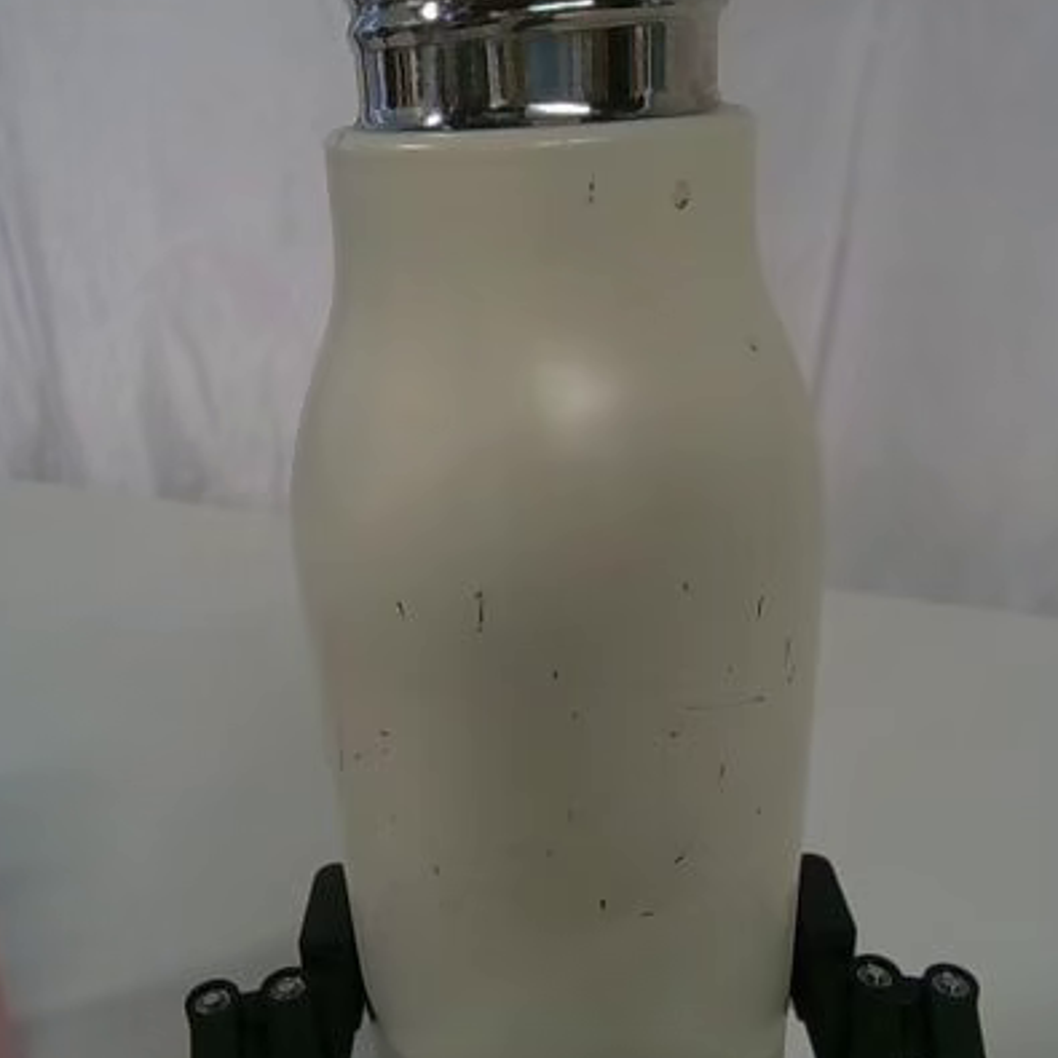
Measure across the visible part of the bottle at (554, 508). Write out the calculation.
Real span ≈ 5.9 cm
Opposite edges: (296, 520), (815, 497)
Apparent span = √((815 - 296)² + (520 - 497)²) = 520 px
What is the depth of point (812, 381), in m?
0.508
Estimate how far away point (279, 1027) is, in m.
0.142
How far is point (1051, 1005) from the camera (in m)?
0.269
